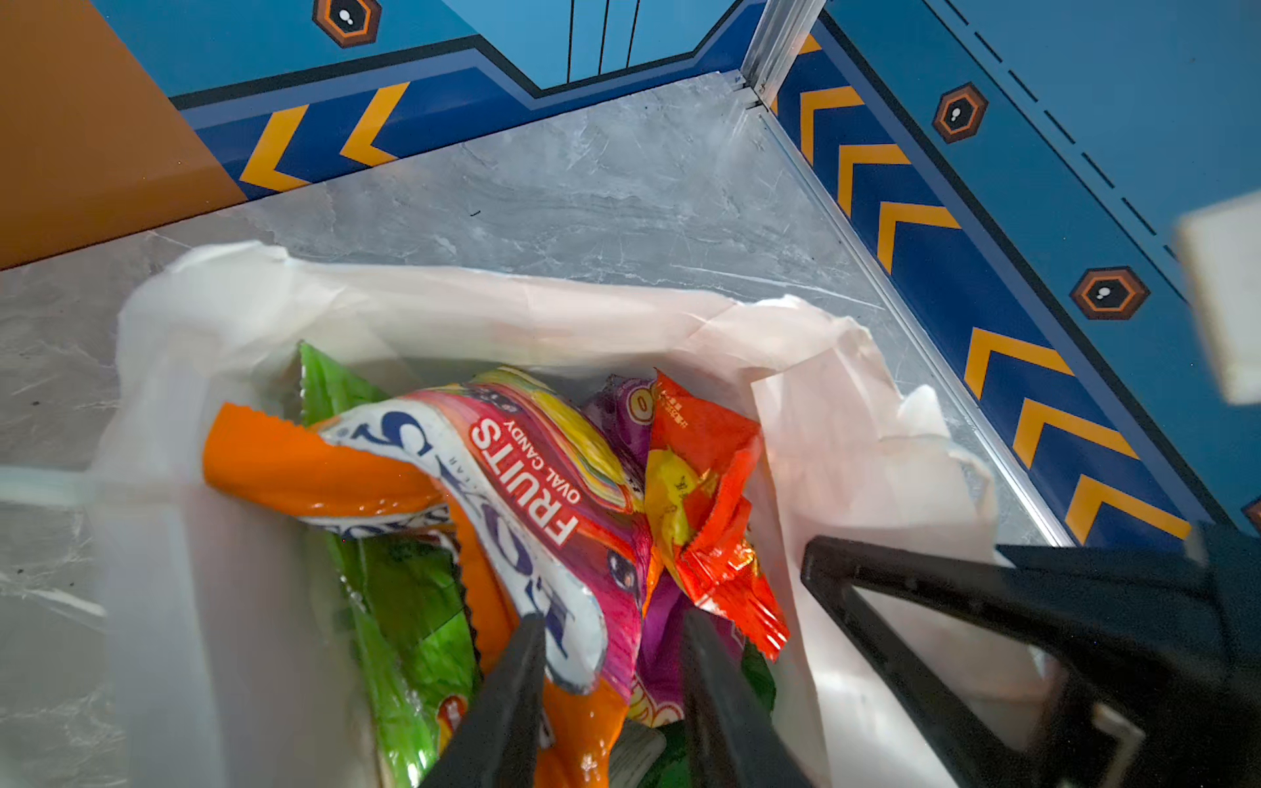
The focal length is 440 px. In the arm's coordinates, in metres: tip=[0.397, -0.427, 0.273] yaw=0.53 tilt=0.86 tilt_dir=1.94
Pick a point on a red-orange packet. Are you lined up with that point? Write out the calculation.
Red-orange packet: at (710, 491)
Where the gripper would land, going straight down: (592, 627)
Error right in the image ≈ 0.045 m
Error up in the image ≈ 0.037 m
Image right, in the arm's axes = (cos(yaw), sin(yaw)) = (cos(0.53), sin(0.53)) = (0.863, 0.506)
Image up, in the arm's axes = (-sin(yaw), cos(yaw)) = (-0.506, 0.863)
Move = error right × image right + error up × image up = 0.045 × (0.863, 0.506) + 0.037 × (-0.506, 0.863) = (0.020, 0.055) m
Goal = tip + move = (0.397, -0.427) + (0.020, 0.055) = (0.417, -0.372) m
Length of the move = √(0.020² + 0.055²) = 0.059 m
Lined up (within 0.02 m)? 0.059 ≥ 0.02, so no
